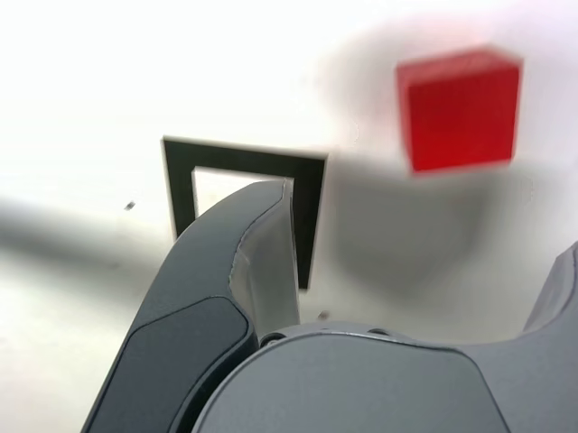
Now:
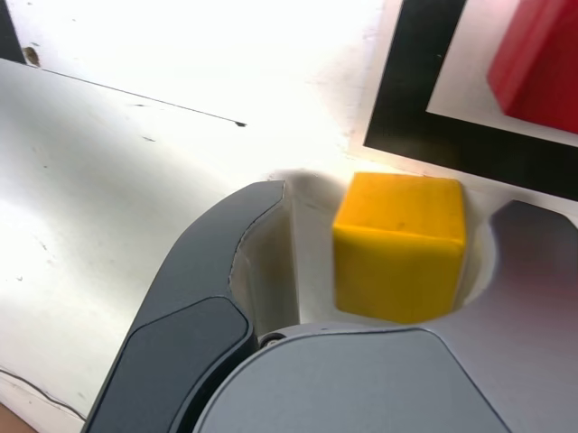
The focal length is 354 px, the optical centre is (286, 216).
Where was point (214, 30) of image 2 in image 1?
[91, 226]
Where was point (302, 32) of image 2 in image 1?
[134, 228]
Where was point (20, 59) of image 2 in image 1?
out of view
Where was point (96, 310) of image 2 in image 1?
[51, 378]
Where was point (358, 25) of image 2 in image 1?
[158, 225]
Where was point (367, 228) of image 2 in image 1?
hidden
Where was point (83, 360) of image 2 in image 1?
[46, 418]
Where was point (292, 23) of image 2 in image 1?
[128, 224]
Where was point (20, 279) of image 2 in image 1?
out of view
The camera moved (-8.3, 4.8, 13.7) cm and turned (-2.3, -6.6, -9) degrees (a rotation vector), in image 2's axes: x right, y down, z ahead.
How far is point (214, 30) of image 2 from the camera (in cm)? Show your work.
In image 1: (91, 226)
Lens distortion: small
Without the rotation = (91, 226) rotated by (2.3, 6.6, 9) degrees = (143, 186)
Disparity in y = 186 - 30 = 156 px
Pixels from centre = 186 - 216 = -30 px
Depth = (focal length * move down - pixels from centre * move ahead) / disparity = (354 * 4.8 - (-30) * 13.7) / 156 = (1699.2 - (-411)) / 156 = 2110.2 / 156 = 13.5 cm
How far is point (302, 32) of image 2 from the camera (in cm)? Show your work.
In image 1: (134, 228)
Lens distortion: small
Without the rotation = (134, 228) rotated by (2.3, 6.6, 9) degrees = (181, 194)
Disparity in y = 194 - 32 = 162 px
Pixels from centre = 194 - 216 = -22 px
Depth = (focal length * move down - pixels from centre * move ahead) / disparity = (354 * 4.8 - (-22) * 13.7) / 162 = (1699.2 - (-301.4)) / 162 = 2000.6 / 162 = 12.3 cm
